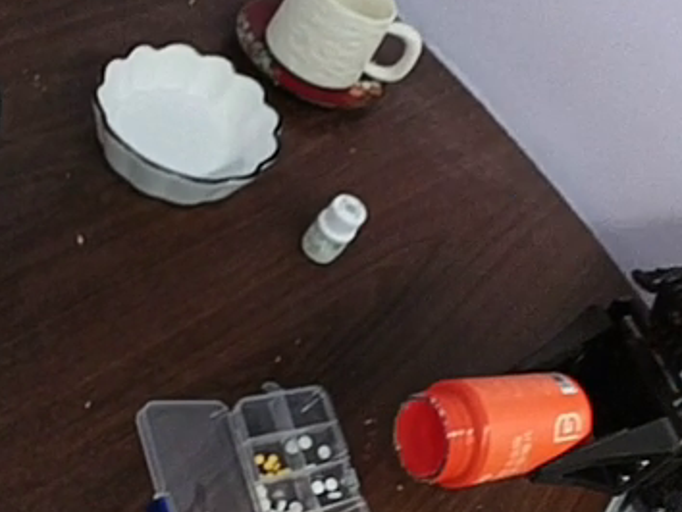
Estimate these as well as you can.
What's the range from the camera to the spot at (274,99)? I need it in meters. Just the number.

0.565

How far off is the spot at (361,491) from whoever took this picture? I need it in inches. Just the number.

15.7

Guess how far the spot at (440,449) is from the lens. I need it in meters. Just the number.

0.281

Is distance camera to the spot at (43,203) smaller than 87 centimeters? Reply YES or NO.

YES

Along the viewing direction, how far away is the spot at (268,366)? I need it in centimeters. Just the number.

41.5

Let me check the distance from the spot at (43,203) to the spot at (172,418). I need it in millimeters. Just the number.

168

